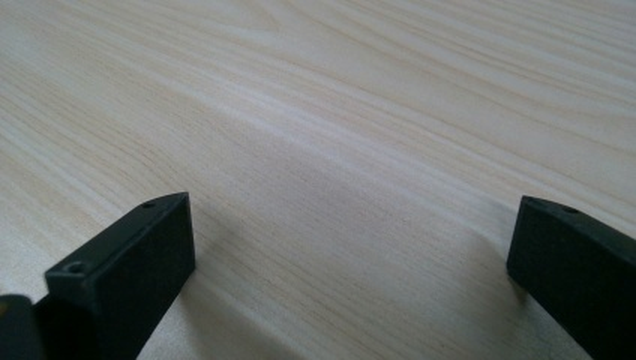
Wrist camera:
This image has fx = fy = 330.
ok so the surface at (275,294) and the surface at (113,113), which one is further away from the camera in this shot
The surface at (113,113).
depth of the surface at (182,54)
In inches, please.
5.4 in.
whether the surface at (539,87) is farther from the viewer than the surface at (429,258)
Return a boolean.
True
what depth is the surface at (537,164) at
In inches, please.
4.4 in.
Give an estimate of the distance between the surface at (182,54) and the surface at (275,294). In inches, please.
4.2 in.
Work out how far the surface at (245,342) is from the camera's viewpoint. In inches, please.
3.4 in.
